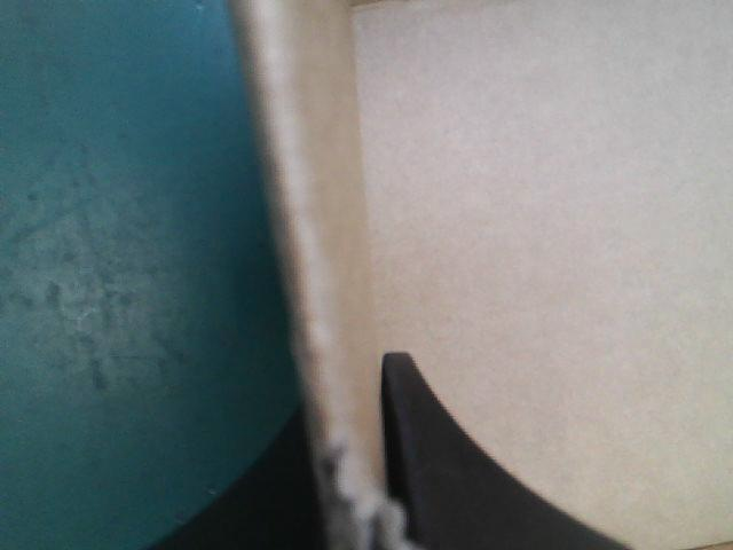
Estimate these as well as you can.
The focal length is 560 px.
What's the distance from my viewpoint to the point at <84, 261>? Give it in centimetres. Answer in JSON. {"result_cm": 15}
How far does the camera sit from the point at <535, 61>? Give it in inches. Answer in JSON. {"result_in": 5}
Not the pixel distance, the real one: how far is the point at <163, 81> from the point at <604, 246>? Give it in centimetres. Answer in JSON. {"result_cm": 12}
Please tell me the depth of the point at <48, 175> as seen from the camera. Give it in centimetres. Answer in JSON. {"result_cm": 15}
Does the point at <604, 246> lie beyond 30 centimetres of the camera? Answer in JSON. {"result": false}
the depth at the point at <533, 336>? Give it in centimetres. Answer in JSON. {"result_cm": 16}
